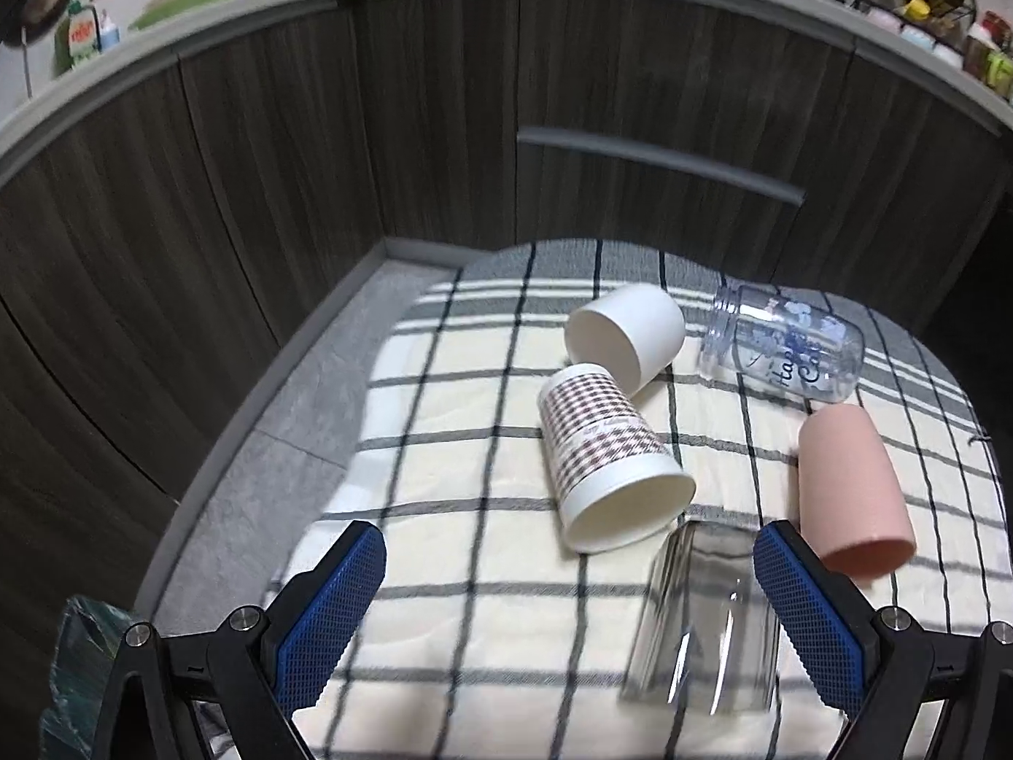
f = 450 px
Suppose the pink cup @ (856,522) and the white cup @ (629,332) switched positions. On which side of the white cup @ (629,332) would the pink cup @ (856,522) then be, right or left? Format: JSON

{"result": "left"}

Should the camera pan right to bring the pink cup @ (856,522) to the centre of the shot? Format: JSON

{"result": "yes"}

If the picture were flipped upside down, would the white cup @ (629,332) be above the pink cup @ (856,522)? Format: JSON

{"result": "no"}

